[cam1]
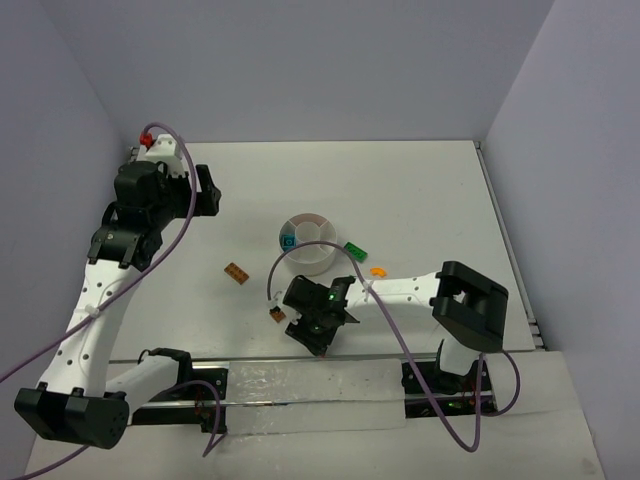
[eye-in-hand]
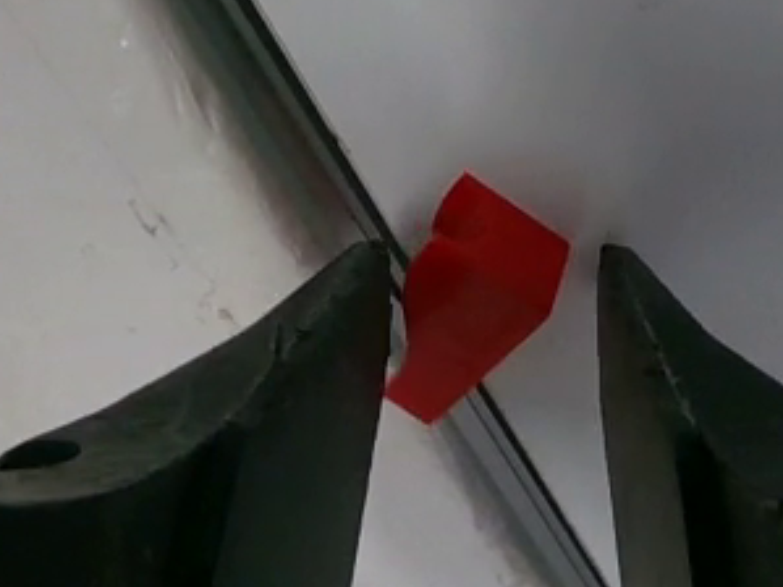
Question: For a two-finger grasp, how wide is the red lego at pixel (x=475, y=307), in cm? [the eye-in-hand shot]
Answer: 1.9

